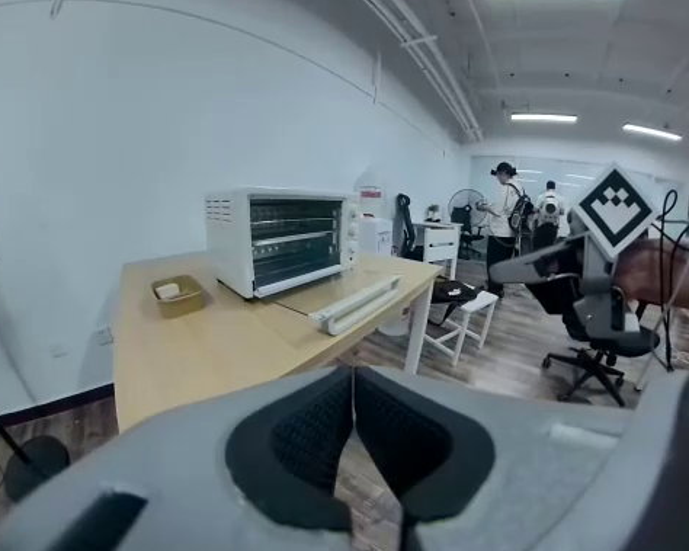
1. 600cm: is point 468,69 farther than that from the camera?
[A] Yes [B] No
B
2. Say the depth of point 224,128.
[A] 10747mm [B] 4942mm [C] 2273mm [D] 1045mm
D
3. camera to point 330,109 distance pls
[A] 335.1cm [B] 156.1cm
B
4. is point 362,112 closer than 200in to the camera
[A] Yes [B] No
A
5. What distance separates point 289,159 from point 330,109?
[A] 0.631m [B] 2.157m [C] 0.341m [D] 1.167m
A
